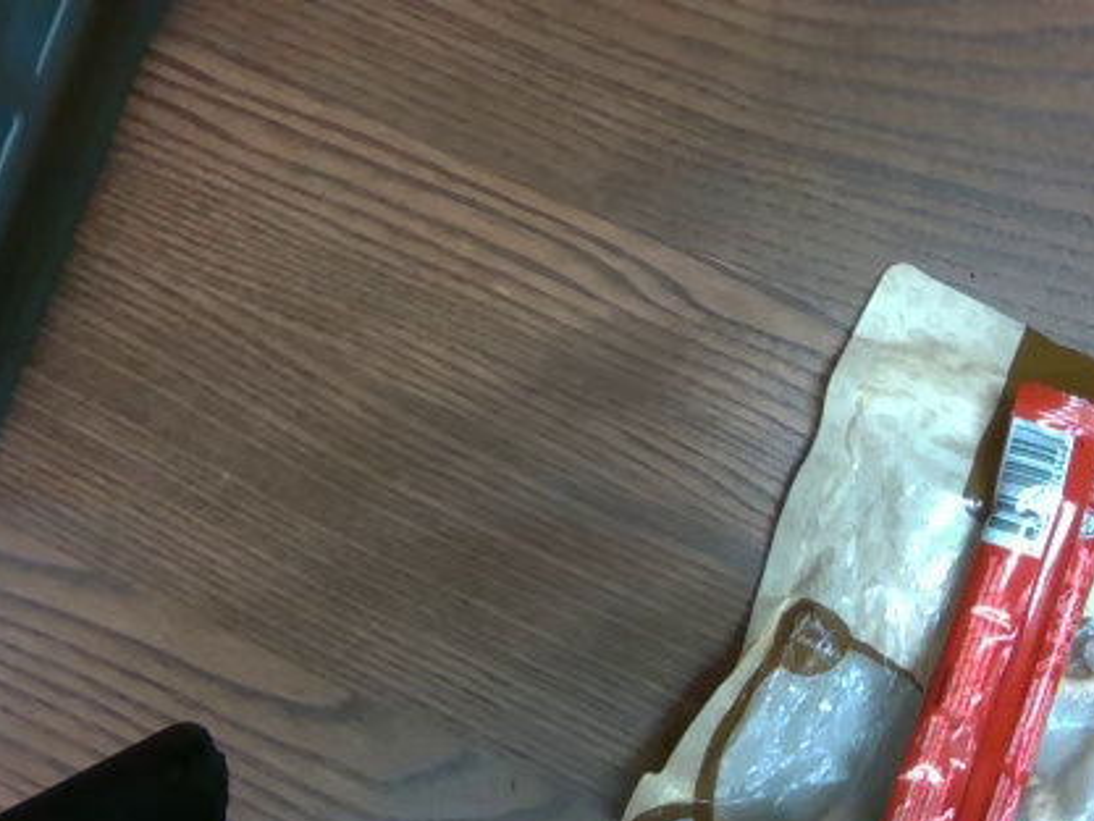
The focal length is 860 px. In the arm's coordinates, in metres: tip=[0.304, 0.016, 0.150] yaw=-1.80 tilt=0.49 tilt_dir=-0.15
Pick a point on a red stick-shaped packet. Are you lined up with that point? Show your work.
Red stick-shaped packet: pixel (1076, 444)
Going straight down, the gripper lands at: (683, 607)
Gap right in the picture ≈ 0.098 m
Gap up in the picture ≈ 0.046 m
Picture right, in the arm's axes = (cos(yaw), sin(yaw)) = (cos(-1.80), sin(-1.80)) = (-0.227, -0.974)
Picture up, in the arm's axes = (-sin(yaw), cos(yaw)) = (0.974, -0.227)
Move = gap right · picture right + gap up · picture up = 0.098 · (-0.227, -0.974) + 0.046 · (0.974, -0.227) = (0.023, -0.106) m
New position = tip + move = (0.304, 0.016) + (0.023, -0.106) = (0.327, -0.090) m
Length of the move = √(0.023² + (-0.106)²) = 0.108 m
Lined up (within 0.02 m)? 0.108 ≥ 0.02, so no
